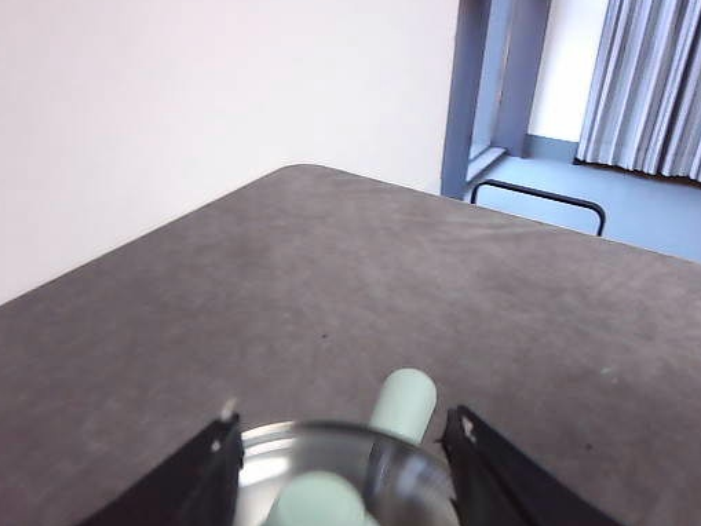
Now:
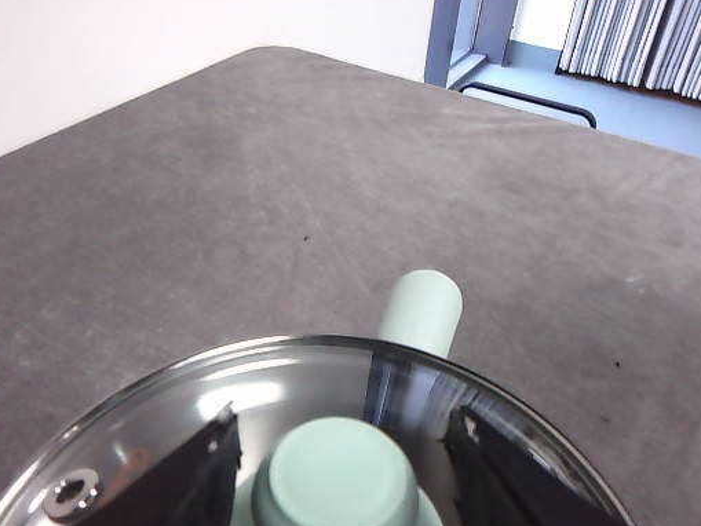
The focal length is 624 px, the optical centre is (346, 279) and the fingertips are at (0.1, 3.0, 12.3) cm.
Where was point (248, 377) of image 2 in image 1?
[272, 453]
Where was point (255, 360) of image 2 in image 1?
[277, 440]
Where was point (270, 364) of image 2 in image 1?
[284, 444]
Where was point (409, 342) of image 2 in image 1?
[391, 430]
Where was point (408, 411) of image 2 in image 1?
[399, 483]
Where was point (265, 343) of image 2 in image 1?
[279, 428]
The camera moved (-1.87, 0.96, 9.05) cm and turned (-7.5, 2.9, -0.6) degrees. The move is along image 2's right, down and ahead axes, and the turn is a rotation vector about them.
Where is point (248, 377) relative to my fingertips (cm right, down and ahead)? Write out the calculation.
Match in image 1: (272, 453)
Lens distortion: small
Without the rotation = (272, 453) rotated by (7.5, -2.9, 0.6) degrees = (241, 368)
Disparity in y = 368 - 377 = -9 px, too small to triangulate
Estimated depth ≈ 19.2 cm
Right of the camera = (x - centre x) × depth / focal length = (248 - 346) × 19.2 / 624 = -3.0 cm
Down from the camera = (y - centre y) × depth / focal length = (377 - 279) × 19.2 / 624 = 3.0 cm
From the fingertips = (right, down, depth) - fingertips = (-3.0, 3.0, 19.2) - (0.1, 3.0, 12.3) = (-3.1, 0.0, 6.9) cm
If I closed now, would that point be between the fingertips? no
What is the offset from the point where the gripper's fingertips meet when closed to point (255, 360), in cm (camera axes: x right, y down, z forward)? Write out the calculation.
Match in image 1: (277, 440)
Lens distortion: small, but the shift is too small to rely on once the turn is undone
Estimated depth ≈ 19.5 cm
Right of the camera = (x - centre x) × depth / focal length = (255 - 346) × 19.5 / 624 = -2.8 cm
Down from the camera = (y - centre y) × depth / focal length = (360 - 279) × 19.5 / 624 = 2.5 cm
From the fingertips = (right, down, depth) - fingertips = (-2.8, 2.5, 19.5) - (0.1, 3.0, 12.3) = (-2.9, -0.5, 7.2) cm
If I closed now, would that point be between the fingertips? no
